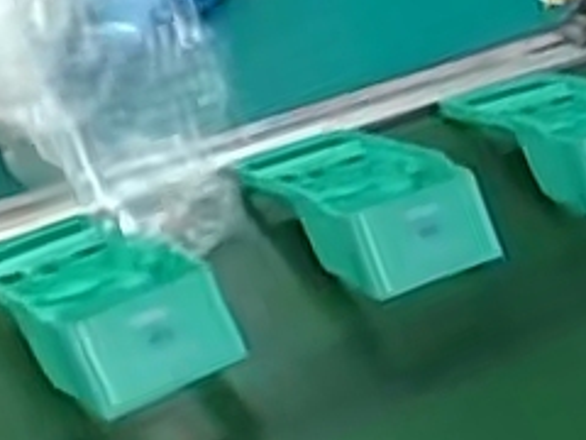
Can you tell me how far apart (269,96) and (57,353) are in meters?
0.678

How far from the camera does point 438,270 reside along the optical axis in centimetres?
70.1

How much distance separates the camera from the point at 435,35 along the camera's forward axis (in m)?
1.235

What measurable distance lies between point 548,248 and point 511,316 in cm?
4.7

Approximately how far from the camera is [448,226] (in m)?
0.709

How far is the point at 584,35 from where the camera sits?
0.993 meters

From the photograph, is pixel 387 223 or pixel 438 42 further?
pixel 438 42

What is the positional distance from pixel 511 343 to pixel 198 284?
23.5 cm

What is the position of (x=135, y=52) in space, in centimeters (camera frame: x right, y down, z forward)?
(-8.6, -9.2, 77.7)

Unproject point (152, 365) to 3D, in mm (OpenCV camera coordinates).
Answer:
(-64, 67, 643)

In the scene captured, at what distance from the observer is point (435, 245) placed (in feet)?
2.309

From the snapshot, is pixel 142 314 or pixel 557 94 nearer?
pixel 142 314

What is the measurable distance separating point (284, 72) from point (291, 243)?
538mm

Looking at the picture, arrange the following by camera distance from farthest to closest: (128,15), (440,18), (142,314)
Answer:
(440,18) → (128,15) → (142,314)

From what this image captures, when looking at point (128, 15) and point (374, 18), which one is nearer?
point (128, 15)

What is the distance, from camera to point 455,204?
28.16 inches

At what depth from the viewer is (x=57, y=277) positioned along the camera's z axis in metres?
0.747

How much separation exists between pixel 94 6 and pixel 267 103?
0.534 metres

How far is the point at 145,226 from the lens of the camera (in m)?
0.718

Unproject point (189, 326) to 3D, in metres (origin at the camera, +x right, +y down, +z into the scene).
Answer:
(-0.049, 0.051, 0.660)

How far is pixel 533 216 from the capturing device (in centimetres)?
81.9

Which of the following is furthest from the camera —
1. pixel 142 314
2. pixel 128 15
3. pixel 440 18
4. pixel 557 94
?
pixel 440 18

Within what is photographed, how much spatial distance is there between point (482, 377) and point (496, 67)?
0.929 feet
